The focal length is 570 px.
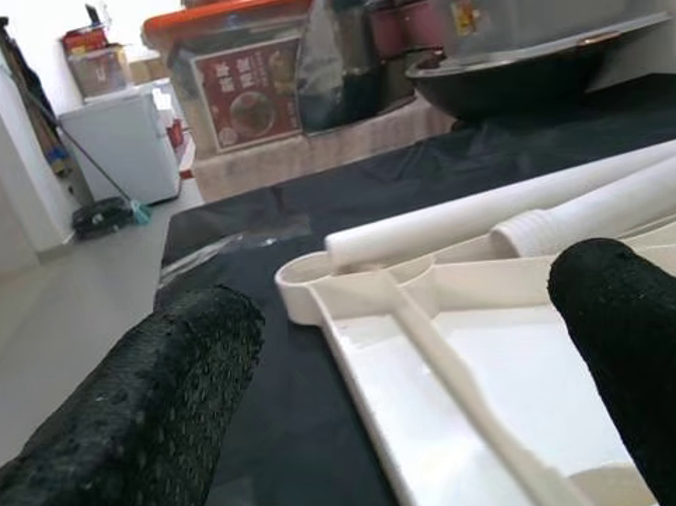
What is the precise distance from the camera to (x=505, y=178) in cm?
60.2

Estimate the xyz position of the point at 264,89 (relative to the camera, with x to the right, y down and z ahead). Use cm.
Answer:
(-14.5, -32.5, 114.3)

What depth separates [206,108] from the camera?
1.142 m

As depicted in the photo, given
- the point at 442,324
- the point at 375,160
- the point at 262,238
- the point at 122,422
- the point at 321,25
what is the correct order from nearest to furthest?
the point at 122,422 → the point at 442,324 → the point at 262,238 → the point at 375,160 → the point at 321,25

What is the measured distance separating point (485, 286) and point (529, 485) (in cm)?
16.7

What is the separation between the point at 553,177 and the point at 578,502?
29.3 centimetres

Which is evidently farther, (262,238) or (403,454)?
(262,238)

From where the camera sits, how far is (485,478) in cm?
23.0

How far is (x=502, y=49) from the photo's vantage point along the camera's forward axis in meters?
0.847

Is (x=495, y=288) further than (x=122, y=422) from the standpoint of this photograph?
Yes

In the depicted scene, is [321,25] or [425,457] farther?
[321,25]

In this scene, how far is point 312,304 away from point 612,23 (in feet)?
2.376

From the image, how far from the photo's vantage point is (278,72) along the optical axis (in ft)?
3.723

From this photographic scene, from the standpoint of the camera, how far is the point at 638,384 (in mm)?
77

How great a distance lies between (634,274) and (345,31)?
3.813 feet

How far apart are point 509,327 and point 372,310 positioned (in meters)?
0.092

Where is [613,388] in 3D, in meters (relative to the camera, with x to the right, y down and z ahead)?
(0.043, 0.022, 0.086)

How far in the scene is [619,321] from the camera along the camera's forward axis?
0.082 m

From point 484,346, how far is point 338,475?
4.53 inches

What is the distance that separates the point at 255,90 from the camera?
1.142 metres

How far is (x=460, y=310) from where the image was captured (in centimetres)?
37.6

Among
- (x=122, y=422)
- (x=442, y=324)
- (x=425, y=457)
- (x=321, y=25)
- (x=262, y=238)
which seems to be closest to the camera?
(x=122, y=422)

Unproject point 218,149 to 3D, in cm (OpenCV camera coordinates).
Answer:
(-24.2, -20.9, 117.5)
